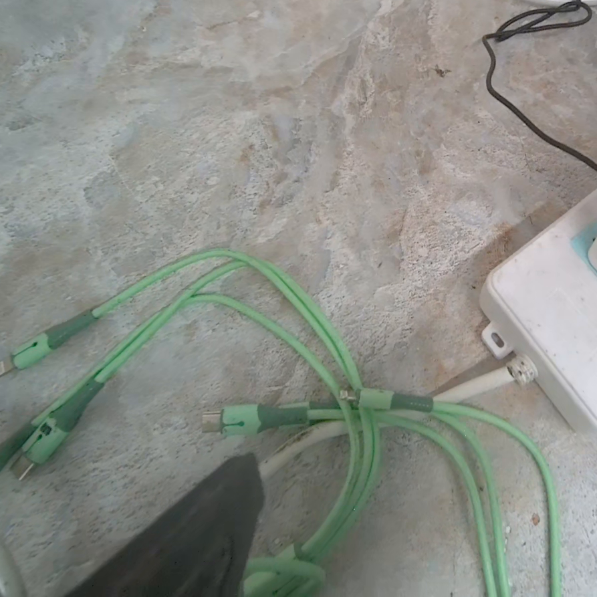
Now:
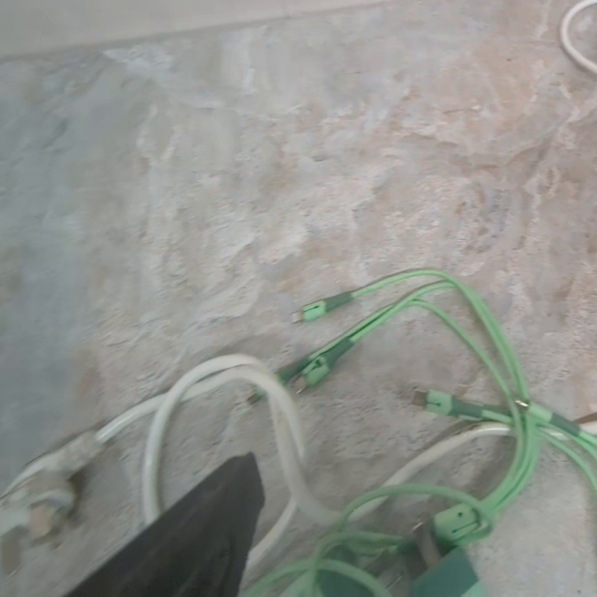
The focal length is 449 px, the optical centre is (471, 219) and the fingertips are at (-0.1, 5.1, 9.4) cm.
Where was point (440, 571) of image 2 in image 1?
out of view
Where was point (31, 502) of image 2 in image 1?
out of view
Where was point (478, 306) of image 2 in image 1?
[280, 282]
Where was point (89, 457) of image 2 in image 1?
out of view
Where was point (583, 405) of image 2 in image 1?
[435, 364]
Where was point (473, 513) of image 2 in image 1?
[284, 576]
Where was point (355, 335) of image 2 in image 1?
[106, 368]
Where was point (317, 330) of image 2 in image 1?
[46, 376]
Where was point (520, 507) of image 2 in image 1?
[369, 518]
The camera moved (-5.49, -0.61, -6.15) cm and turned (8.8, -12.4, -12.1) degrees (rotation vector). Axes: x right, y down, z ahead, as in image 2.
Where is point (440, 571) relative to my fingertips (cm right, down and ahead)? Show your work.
In image 1: out of view, so can't triangulate
Estimated depth ≈ 18.4 cm
Right of the camera ≈ -1.2 cm
Down from the camera ≈ 13.4 cm
Offset = (right, down, depth) − fingertips = (-1.2, 13.4, 18.4) − (-0.1, 5.1, 9.4) = (-1.1, 8.3, 9.0) cm
Would closing now pinch that exact spot? no
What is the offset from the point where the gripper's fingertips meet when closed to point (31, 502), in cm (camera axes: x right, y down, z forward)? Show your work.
In image 1: out of view, so can't triangulate
Estimated depth ≈ 21.5 cm
Right of the camera ≈ -21.1 cm
Down from the camera ≈ 12.6 cm
Offset = (right, down, depth) − fingertips = (-21.1, 12.6, 21.5) − (-0.1, 5.1, 9.4) = (-21.0, 7.5, 12.1) cm
Would closing now pinch that exact spot? no
